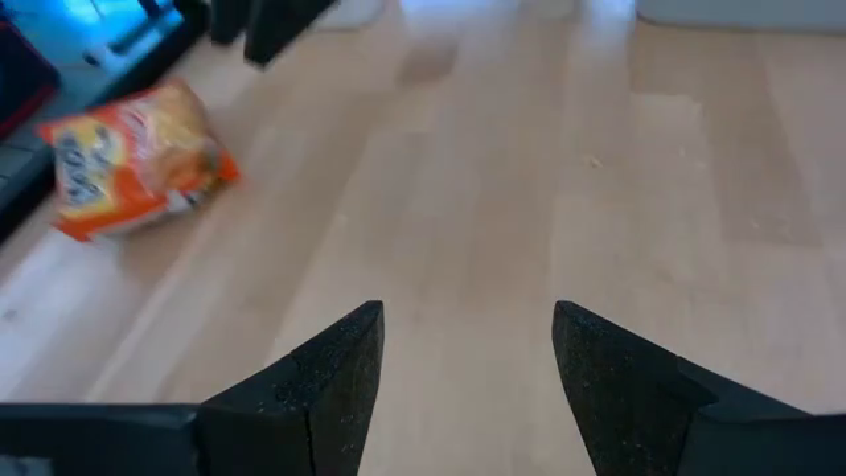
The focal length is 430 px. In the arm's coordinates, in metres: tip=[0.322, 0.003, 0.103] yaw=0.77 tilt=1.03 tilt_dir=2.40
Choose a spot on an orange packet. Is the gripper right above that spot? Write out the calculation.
Orange packet: pixel (132, 159)
Going straight down, the gripper lands at: (473, 436)
Error right in the image: about -0.224 m
Error up in the image: about 0.178 m
Image right, in the arm's axes = (cos(yaw), sin(yaw)) = (cos(0.77), sin(0.77)) = (0.718, 0.696)
Image up, in the arm's axes = (-sin(yaw), cos(yaw)) = (-0.696, 0.718)
Move = error right * image right + error up * image up = -0.224 * (0.718, 0.696) + 0.178 * (-0.696, 0.718) = (-0.285, -0.028) m
Target = tip + move = (0.322, 0.003) + (-0.285, -0.028) = (0.037, -0.025) m
Length of the move = sqrt((-0.285)^2 + (-0.028)^2) = 0.286 m
Lined up (within 0.02 m)? 0.286 >= 0.02, so no
